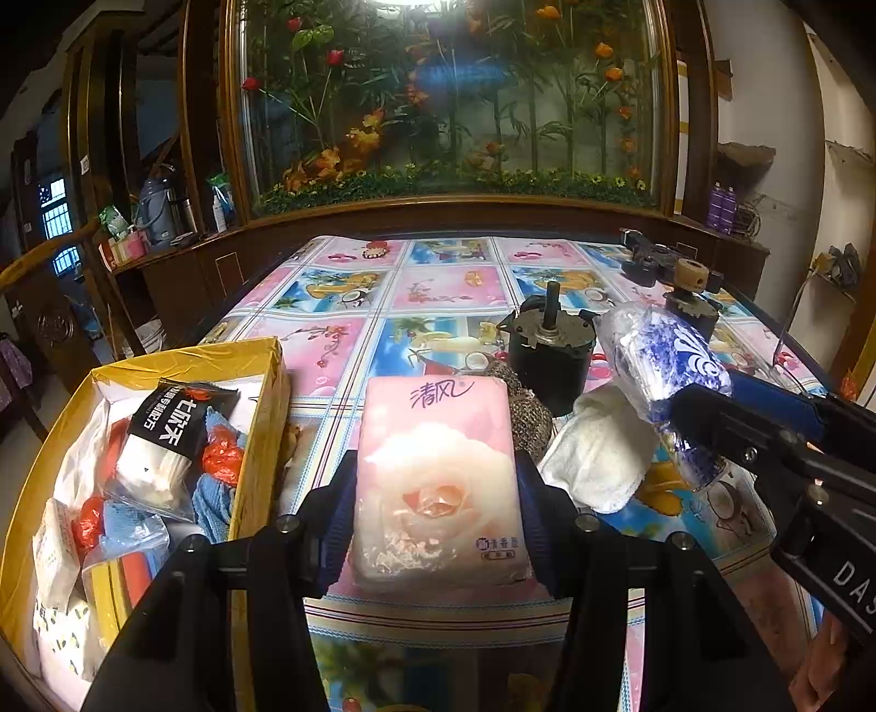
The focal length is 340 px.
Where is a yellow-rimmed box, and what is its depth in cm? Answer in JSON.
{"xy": [260, 357], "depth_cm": 24.7}
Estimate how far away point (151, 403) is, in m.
0.17
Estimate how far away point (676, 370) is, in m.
0.10
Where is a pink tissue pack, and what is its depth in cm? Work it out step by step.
Location: (436, 478)
Opposite edges: (356, 483), (516, 482)
Apparent size = √((516 − 356)² + (483 − 482)²) = 160 px
Physical size ≈ 5.1 cm
Distance = focal length × physical size ÷ apparent size = 340 × 5.1 ÷ 160 = 10.8 cm
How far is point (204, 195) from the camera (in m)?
1.11
